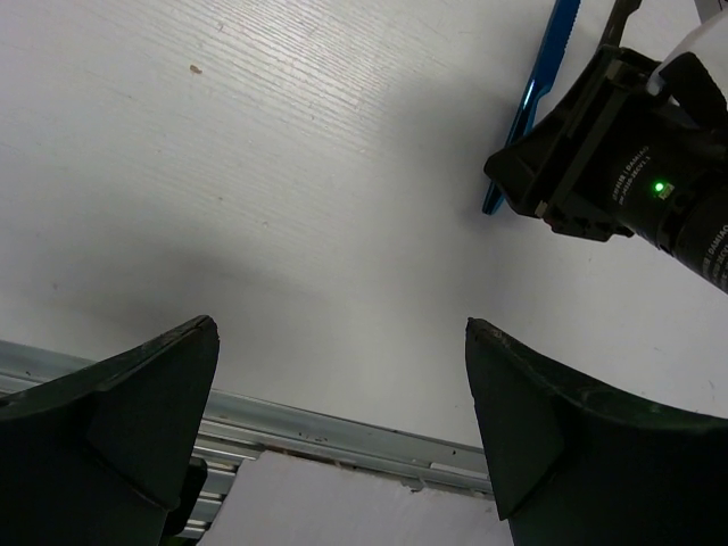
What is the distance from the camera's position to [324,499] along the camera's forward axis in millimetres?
399

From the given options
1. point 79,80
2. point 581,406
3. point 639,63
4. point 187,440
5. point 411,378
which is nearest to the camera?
point 581,406

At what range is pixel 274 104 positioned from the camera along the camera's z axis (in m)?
0.289

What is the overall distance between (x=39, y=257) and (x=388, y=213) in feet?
0.766

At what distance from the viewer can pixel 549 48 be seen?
0.324 m

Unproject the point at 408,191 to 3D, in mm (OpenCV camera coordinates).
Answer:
(40, -64, 333)

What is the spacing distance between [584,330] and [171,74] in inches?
15.92

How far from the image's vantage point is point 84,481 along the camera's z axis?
0.257 ft

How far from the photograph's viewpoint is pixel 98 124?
0.871ft

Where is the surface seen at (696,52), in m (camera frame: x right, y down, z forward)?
(0.163, -0.107, 0.211)

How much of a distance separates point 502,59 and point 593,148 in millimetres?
125

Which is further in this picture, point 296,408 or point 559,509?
point 296,408

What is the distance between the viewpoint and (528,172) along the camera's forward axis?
29.3cm

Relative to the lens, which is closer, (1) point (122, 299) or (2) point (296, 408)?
(1) point (122, 299)

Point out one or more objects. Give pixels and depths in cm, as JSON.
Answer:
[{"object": "metal rail", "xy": [341, 439], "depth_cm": 39.4}, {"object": "blue knife", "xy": [536, 97], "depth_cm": 33.2}]

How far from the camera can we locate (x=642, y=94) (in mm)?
223

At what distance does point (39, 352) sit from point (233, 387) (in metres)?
0.133

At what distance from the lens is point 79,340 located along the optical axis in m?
0.301
